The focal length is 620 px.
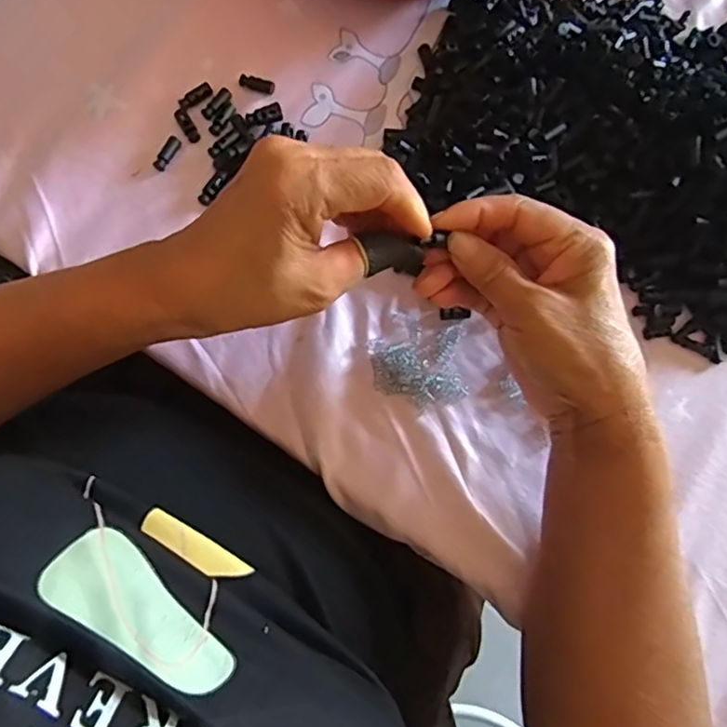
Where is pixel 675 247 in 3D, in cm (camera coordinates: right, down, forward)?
(19.2, -7.2, 38.7)

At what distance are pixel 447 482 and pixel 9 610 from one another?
0.226 metres

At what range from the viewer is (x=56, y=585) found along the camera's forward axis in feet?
0.742

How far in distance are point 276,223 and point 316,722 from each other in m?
0.200

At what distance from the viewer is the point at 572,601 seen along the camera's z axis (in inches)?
12.10

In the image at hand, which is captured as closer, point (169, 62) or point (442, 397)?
point (442, 397)

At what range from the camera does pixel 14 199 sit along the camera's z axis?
0.388 metres

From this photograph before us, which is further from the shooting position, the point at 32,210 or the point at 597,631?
the point at 32,210

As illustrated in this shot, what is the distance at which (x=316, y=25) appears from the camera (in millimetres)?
444

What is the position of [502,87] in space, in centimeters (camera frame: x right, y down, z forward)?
(9.1, -18.1, 40.2)

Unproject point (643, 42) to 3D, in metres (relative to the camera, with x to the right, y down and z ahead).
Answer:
(0.182, -0.209, 0.402)

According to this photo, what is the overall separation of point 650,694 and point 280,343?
25.7cm

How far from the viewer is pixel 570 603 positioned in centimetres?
30.8

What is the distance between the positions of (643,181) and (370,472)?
24.5 cm

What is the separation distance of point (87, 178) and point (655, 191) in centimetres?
36.5

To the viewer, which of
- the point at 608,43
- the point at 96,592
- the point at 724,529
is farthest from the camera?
the point at 608,43

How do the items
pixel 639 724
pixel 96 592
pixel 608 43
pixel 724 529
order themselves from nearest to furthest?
1. pixel 96 592
2. pixel 639 724
3. pixel 724 529
4. pixel 608 43

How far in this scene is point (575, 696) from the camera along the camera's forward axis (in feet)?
0.977

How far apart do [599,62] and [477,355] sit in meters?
0.204

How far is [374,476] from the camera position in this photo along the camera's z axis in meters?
0.360

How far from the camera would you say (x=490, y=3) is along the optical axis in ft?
1.427

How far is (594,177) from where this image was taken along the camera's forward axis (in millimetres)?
392
